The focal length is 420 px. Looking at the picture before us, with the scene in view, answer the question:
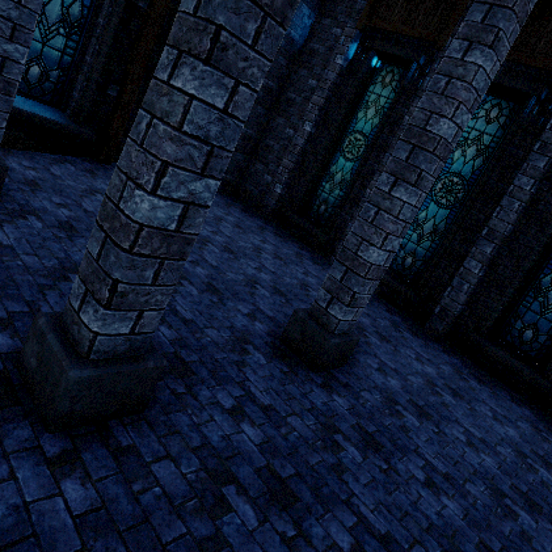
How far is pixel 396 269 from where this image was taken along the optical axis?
10213 millimetres

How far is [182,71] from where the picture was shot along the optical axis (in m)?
2.40

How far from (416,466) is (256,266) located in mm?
4616

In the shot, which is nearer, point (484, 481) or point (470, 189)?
point (484, 481)

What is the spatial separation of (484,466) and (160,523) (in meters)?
4.06

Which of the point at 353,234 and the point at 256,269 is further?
the point at 256,269

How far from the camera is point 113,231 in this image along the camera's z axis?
8.96 ft

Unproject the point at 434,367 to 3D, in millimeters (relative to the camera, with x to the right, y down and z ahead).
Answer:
(2853, 1622, 7401)

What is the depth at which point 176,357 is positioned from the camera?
4.33m

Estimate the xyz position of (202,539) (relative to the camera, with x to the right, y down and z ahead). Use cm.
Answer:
(-44, 162, 273)

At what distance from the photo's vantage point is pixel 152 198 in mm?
2569

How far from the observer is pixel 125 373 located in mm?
3062

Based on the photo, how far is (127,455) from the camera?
10.0 ft

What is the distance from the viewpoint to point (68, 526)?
2.49m

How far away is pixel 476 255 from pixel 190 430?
7215 mm

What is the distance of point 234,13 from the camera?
2.26m

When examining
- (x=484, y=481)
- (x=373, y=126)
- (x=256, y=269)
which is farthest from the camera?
(x=373, y=126)

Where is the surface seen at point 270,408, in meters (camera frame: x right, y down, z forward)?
(-0.04, 1.29, 4.24)

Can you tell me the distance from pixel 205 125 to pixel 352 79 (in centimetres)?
997

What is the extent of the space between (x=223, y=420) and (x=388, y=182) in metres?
3.13

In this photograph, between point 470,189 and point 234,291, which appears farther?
point 470,189

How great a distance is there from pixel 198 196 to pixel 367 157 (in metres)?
8.73

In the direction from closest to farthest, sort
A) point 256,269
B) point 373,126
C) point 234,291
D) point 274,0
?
point 274,0 → point 234,291 → point 256,269 → point 373,126
